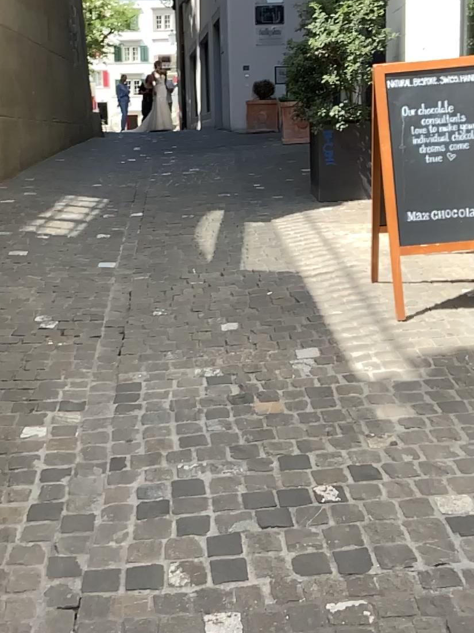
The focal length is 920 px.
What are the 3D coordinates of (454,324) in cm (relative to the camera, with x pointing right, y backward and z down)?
(99, -418, 4)

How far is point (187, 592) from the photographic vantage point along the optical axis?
238cm

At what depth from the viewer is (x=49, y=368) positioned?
3878 millimetres

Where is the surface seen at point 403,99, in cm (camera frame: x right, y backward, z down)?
(87, -480, -114)

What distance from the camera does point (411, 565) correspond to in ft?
8.01

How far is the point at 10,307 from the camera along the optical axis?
4692mm

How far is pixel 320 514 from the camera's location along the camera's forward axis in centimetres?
270

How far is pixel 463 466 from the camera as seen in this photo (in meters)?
2.92

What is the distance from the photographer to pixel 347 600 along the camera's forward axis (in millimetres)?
2317

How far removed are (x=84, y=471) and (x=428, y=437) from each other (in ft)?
3.78

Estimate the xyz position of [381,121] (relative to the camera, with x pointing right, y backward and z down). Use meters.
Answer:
(0.69, -4.38, -0.93)

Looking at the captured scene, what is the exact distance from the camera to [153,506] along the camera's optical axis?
278 centimetres

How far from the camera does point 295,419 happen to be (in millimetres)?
3315

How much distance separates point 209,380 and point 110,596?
1420 mm
